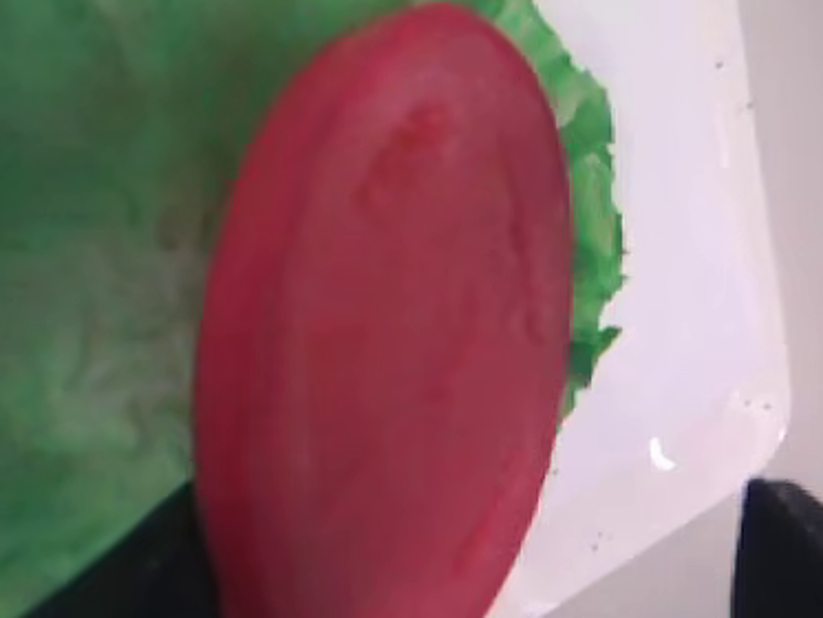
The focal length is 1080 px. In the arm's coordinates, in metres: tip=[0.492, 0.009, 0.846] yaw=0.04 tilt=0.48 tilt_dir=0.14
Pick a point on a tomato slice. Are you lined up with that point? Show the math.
Tomato slice: pixel (385, 347)
Going straight down, the gripper lands at: (464, 488)
Error right in the image ≈ -0.012 m
Error up in the image ≈ 0.023 m
Image right, in the arm's axes = (cos(yaw), sin(yaw)) = (cos(0.04), sin(0.04)) = (0.999, 0.040)
Image up, in the arm's axes = (-sin(yaw), cos(yaw)) = (-0.040, 0.999)
Move = error right * image right + error up * image up = -0.012 * (0.999, 0.040) + 0.023 * (-0.040, 0.999) = (-0.013, 0.022) m
Goal = tip + move = (0.492, 0.009) + (-0.013, 0.022) = (0.479, 0.031) m
Length of the move = sqrt((-0.013)^2 + 0.022^2) = 0.026 m
Lined up (within 0.02 m)? 0.026 >= 0.02, so no
